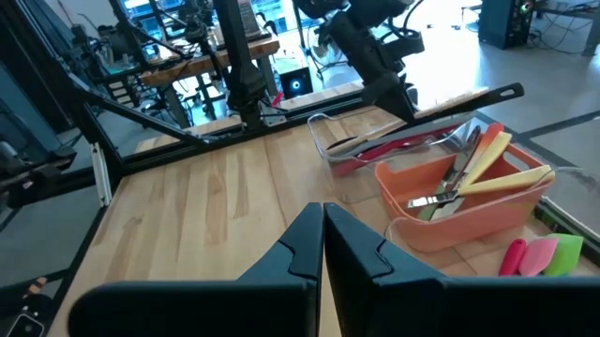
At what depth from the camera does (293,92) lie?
100.33 inches

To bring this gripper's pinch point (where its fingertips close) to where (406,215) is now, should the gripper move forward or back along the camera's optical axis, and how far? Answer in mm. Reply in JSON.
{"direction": "forward", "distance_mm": 271}

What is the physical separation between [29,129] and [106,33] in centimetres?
188.3

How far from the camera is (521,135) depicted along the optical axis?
195.0 centimetres

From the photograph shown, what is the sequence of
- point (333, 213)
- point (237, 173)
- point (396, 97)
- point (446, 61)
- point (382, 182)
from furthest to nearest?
point (446, 61) → point (237, 173) → point (396, 97) → point (382, 182) → point (333, 213)

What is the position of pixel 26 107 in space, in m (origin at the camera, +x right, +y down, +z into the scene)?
(-2.738, -0.619, 3.050)

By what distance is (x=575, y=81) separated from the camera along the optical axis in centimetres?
231.2

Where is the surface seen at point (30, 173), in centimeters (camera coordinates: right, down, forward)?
(-64.8, 1.2, 73.2)

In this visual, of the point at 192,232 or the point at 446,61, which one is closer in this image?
the point at 192,232

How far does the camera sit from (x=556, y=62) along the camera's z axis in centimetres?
260.7

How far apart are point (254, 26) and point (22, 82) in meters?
3.035

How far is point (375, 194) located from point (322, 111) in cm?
33.8

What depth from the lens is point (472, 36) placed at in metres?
3.478

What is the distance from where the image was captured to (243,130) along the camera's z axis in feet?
2.594

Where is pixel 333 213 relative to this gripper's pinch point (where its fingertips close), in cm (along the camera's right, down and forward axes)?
(0.0, -0.4, -1.4)

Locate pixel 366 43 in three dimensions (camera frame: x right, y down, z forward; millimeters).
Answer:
(104, -193, 470)

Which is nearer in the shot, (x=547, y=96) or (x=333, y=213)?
(x=333, y=213)

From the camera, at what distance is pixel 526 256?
0.369 m

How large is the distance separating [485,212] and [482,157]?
11.3 centimetres

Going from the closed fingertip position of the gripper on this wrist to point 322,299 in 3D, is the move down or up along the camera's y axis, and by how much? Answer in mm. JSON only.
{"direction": "down", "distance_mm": 151}

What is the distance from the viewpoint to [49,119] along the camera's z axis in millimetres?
3370

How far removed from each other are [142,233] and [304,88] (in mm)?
2171

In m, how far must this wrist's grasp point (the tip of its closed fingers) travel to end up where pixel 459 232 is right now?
0.350

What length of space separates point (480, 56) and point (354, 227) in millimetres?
3592

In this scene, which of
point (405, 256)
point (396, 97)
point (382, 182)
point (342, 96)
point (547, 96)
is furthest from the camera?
point (547, 96)

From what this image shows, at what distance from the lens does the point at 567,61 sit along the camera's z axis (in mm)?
2584

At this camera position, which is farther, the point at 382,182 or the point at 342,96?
the point at 342,96
